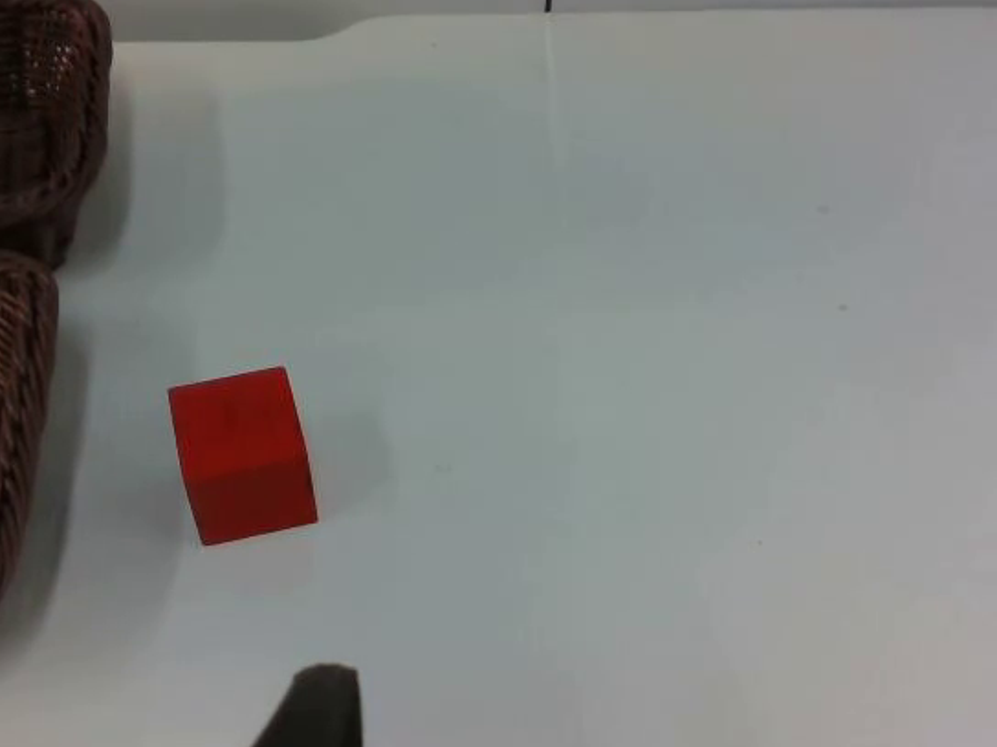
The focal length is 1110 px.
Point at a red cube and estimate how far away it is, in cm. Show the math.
Location: (241, 454)
Edges: (228, 378), (259, 536)
Size in the image = sqrt((259 - 228)**2 + (536 - 378)**2) = 161 px
Actual size ~ 6.7 cm
Depth = focal length * actual size / size in the image = 1110 * 6.7 / 161 = 46.2 cm
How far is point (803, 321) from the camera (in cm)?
54.0
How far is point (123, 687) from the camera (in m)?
0.422
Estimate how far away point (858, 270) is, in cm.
56.2
